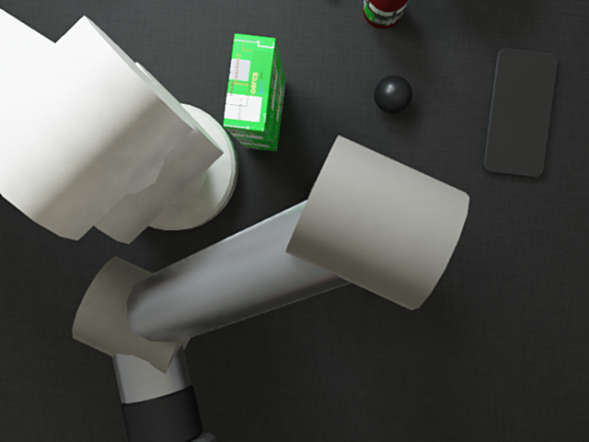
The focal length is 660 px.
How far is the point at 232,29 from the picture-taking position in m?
0.770

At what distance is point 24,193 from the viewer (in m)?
0.435

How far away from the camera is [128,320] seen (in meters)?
0.568

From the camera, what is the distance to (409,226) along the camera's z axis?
1.276 ft

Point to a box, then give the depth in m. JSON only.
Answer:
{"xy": [255, 92], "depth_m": 0.584}

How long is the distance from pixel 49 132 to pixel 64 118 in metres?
0.014

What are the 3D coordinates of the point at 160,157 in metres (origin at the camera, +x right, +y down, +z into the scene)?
(-0.098, -0.046, 0.479)

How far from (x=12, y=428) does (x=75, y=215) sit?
451mm

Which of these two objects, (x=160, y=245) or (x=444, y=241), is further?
(x=160, y=245)

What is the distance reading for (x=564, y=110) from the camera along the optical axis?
0.758m

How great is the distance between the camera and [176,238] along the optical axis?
775 millimetres

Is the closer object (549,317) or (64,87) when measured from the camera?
(64,87)

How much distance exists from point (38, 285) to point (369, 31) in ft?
1.615

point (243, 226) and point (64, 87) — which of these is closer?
point (64, 87)

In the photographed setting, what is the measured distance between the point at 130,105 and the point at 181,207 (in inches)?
12.25

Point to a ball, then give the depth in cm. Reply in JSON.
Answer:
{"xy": [393, 94], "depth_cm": 72.2}

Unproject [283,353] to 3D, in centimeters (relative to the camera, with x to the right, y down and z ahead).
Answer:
(-1.2, 15.5, 77.1)

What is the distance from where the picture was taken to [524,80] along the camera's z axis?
75.1 centimetres

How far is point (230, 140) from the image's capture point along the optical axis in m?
0.754
